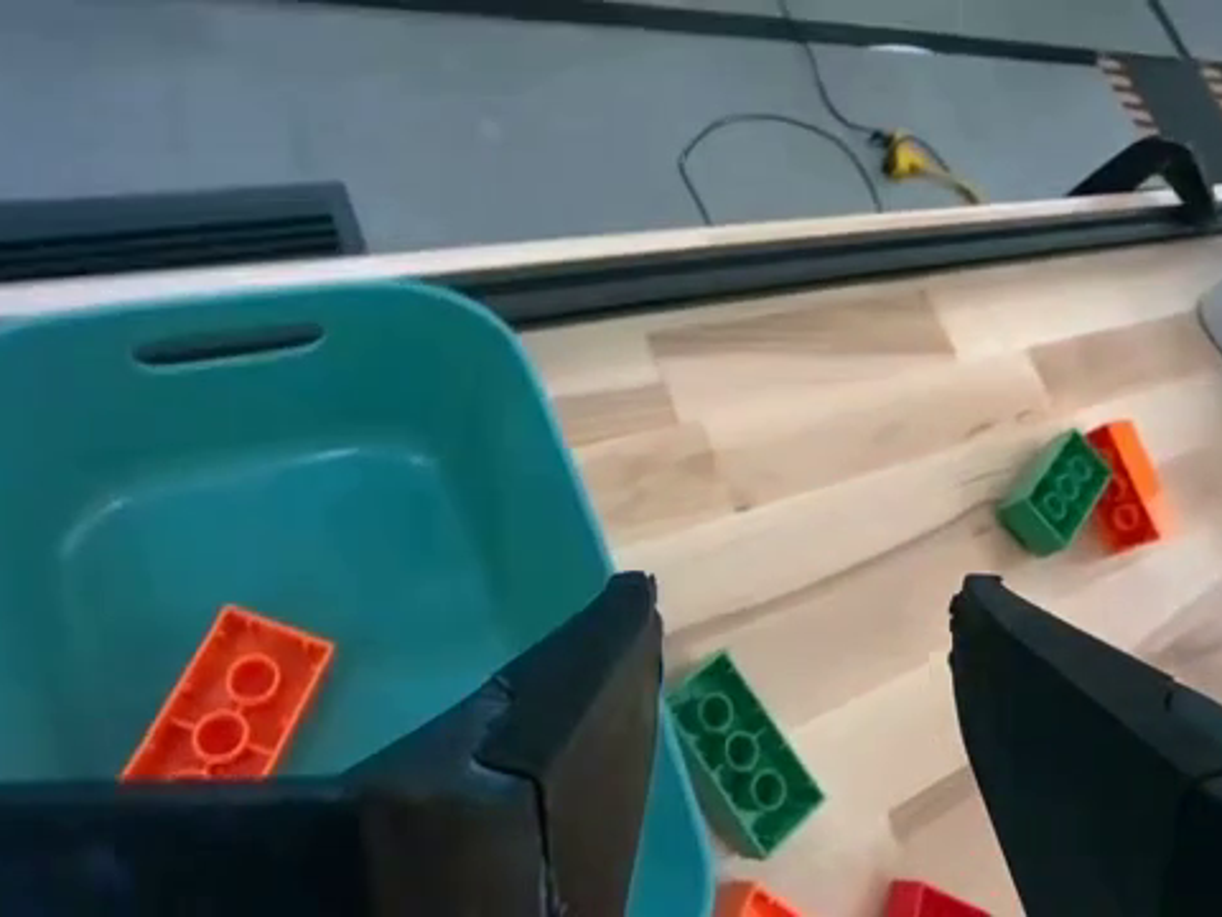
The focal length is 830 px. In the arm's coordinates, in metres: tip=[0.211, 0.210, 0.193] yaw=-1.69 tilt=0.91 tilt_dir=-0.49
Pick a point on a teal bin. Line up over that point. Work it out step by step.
Teal bin: at (215, 533)
Spot straight below the gripper: (514, 776)
Offset right in the picture ≈ -0.103 m
Offset up in the picture ≈ 0.066 m
Picture right, in the arm's axes = (cos(yaw), sin(yaw)) = (cos(-1.69), sin(-1.69)) = (-0.119, -0.993)
Picture up, in the arm's axes = (-sin(yaw), cos(yaw)) = (0.993, -0.119)
Move = offset right × picture right + offset up × picture up = -0.103 × (-0.119, -0.993) + 0.066 × (0.993, -0.119) = (0.078, 0.094) m
Goal = tip + move = (0.211, 0.210) + (0.078, 0.094) = (0.289, 0.304) m
Distance to move = √(0.078² + 0.094²) = 0.122 m
Lined up before moving (within 0.02 m)? 0.122 ≥ 0.02, so no
